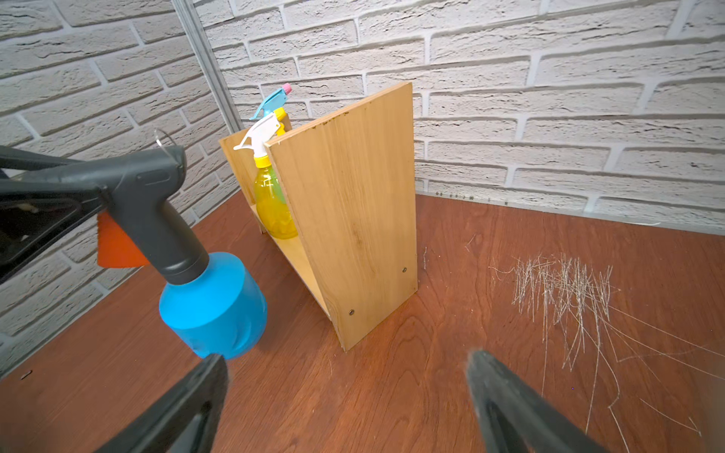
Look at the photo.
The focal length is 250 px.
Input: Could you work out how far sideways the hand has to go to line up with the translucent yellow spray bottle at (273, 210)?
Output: 5.3 inches left.
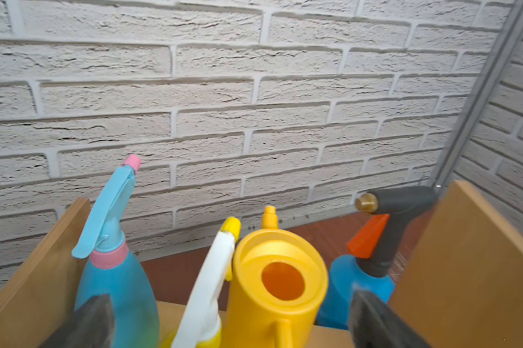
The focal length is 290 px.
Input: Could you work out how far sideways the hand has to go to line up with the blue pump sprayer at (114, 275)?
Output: 4.1 inches left.
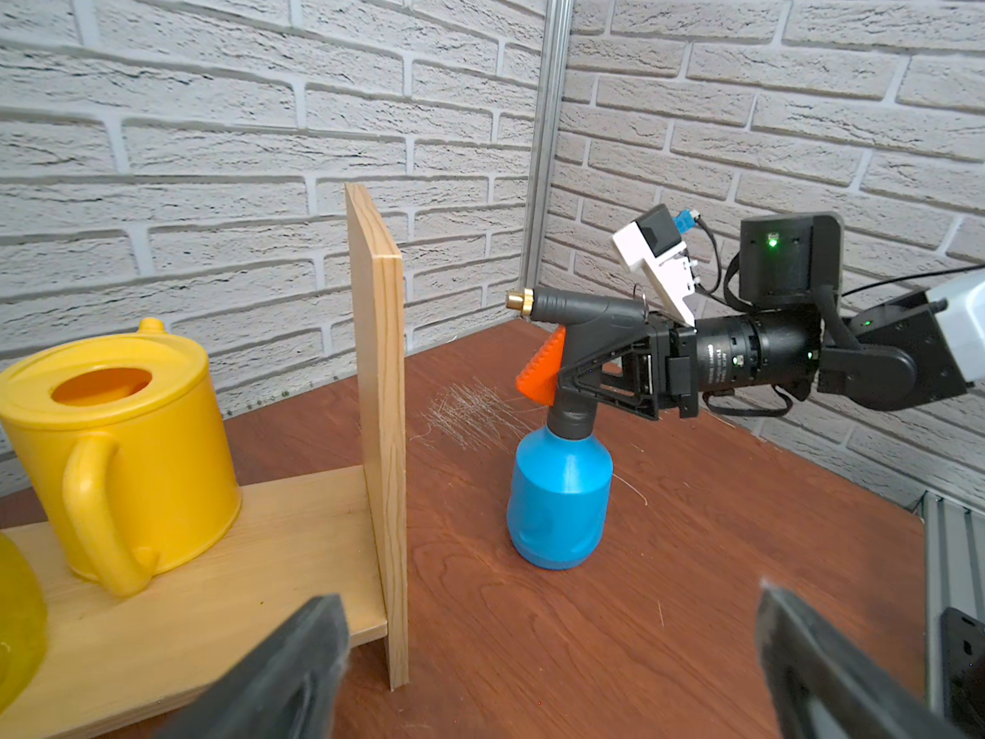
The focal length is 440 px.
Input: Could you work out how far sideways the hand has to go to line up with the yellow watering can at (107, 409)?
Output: 9.2 inches left.
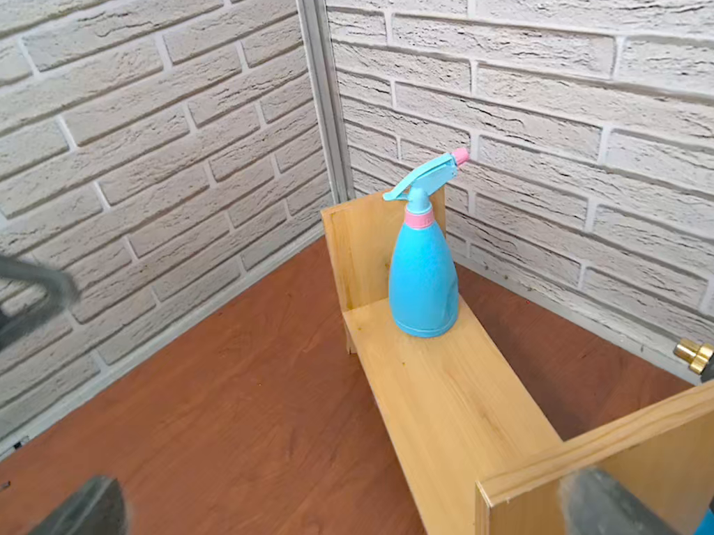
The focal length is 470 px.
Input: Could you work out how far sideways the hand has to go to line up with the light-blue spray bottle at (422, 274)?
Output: 3.0 inches right.
